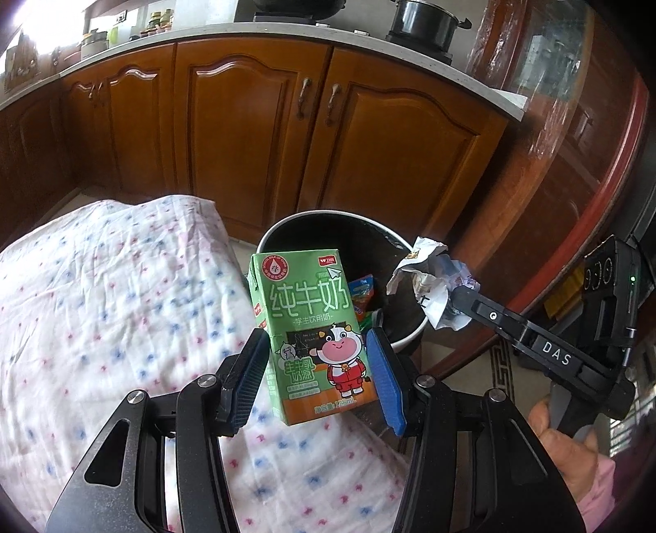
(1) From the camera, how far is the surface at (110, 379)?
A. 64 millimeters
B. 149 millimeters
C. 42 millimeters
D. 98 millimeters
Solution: B
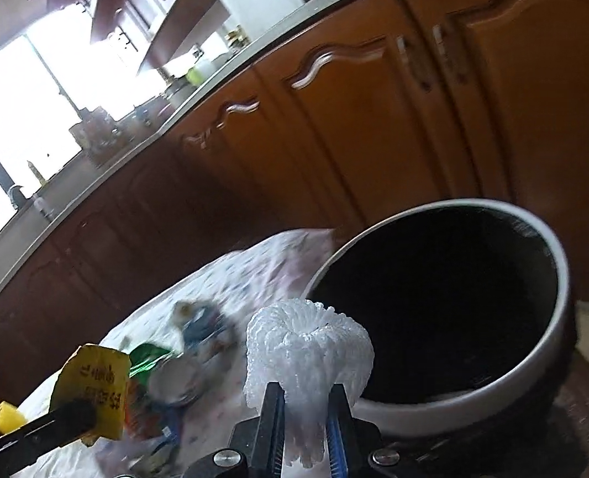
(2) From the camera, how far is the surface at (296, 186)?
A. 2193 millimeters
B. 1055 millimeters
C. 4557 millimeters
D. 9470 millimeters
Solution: B
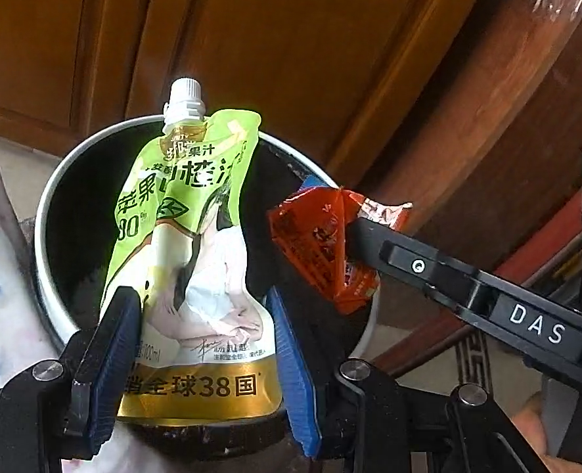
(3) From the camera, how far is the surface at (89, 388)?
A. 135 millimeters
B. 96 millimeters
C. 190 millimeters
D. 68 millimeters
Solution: D
